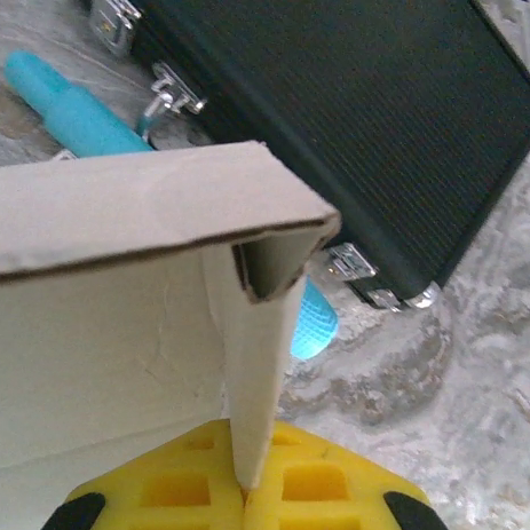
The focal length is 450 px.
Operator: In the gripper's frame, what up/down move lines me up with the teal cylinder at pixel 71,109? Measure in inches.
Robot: Move the gripper 2in up.
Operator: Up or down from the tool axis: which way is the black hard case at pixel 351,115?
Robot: Shift up.
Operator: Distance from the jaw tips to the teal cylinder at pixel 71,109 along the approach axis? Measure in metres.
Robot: The teal cylinder at pixel 71,109 is 0.18m ahead.
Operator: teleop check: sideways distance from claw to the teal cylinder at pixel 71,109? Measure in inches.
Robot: 3in left or so.
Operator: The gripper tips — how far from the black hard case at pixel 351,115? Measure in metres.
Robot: I'd put it at 0.22m.
